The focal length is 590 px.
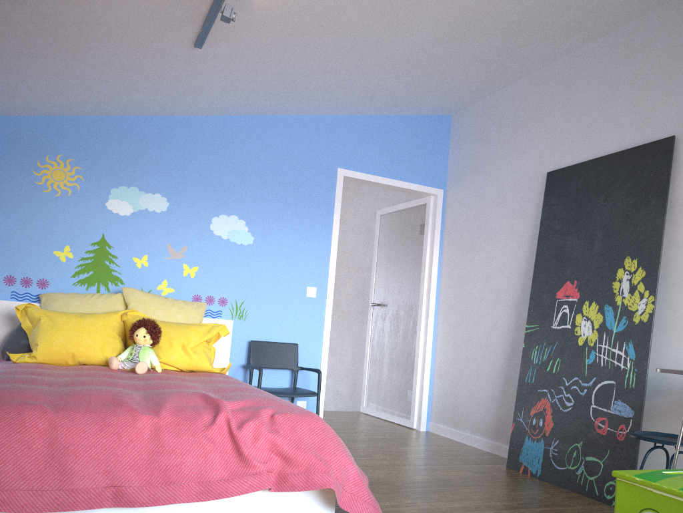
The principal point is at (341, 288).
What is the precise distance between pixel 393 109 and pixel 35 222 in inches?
113

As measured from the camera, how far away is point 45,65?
3176 mm

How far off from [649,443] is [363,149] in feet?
10.0

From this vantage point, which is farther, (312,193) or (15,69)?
(312,193)

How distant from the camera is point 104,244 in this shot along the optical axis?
4.11 metres

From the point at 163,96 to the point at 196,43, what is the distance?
2.96ft

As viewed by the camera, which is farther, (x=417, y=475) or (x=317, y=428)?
(x=417, y=475)

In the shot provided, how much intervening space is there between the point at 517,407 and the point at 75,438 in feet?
9.15

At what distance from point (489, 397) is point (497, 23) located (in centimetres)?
258

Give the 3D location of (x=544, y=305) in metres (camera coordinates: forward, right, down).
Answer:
(3.86, 1.33, 0.11)

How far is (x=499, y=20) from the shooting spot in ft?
11.0

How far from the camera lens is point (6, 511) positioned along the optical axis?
1.88 m

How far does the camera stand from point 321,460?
2.30 metres

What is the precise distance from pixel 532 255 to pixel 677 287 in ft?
3.77

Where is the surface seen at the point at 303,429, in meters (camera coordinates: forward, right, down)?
(2.41, -0.16, 0.57)

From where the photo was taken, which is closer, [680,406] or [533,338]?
[680,406]

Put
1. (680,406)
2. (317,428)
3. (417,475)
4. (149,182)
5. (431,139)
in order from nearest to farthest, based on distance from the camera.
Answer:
(317,428) → (680,406) → (417,475) → (149,182) → (431,139)

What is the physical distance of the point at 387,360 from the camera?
5653 mm

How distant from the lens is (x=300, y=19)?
3006mm

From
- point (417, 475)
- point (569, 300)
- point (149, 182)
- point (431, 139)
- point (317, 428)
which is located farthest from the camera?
point (431, 139)

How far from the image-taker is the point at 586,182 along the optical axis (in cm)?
374

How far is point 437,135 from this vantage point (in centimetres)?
527

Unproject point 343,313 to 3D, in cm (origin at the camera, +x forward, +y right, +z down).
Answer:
(705, 2, 29)
